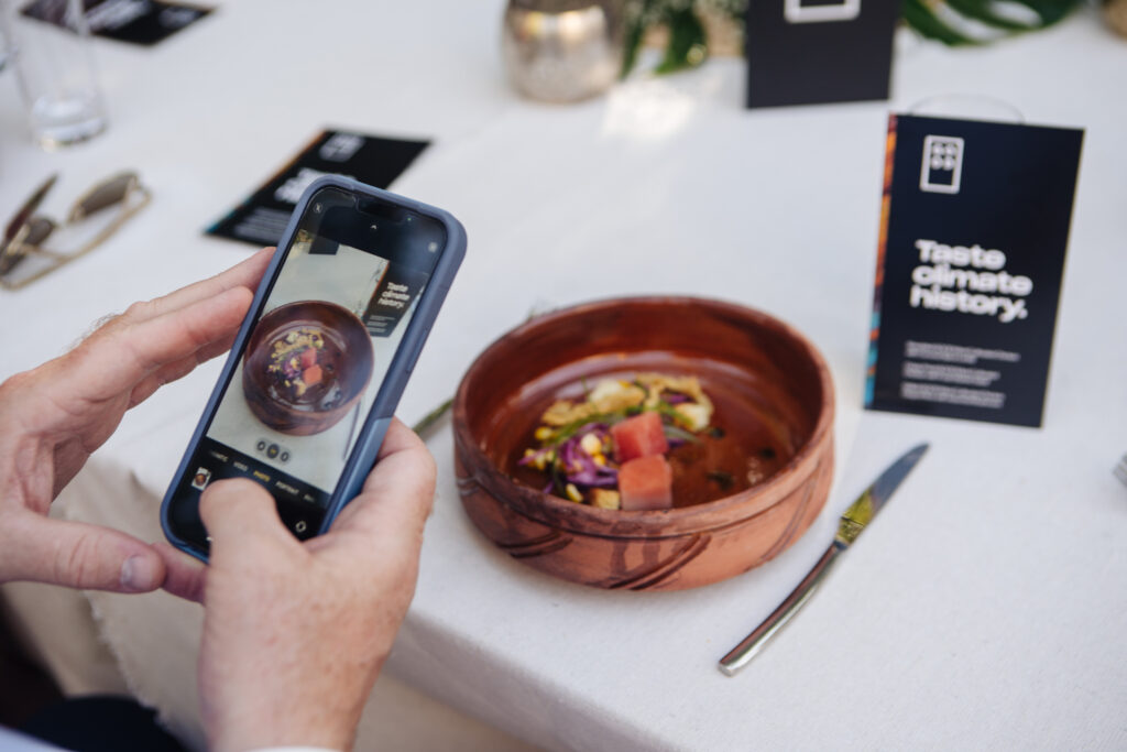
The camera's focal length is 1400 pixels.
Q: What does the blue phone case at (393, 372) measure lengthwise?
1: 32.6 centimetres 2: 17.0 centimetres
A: 2
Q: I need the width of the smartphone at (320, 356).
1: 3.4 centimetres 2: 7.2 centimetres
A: 2
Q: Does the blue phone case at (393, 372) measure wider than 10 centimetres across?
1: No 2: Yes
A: 1
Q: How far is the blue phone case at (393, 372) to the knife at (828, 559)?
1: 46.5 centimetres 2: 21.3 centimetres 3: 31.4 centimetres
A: 2
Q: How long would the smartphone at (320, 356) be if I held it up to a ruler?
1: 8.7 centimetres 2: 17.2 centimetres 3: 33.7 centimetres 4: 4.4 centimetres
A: 2
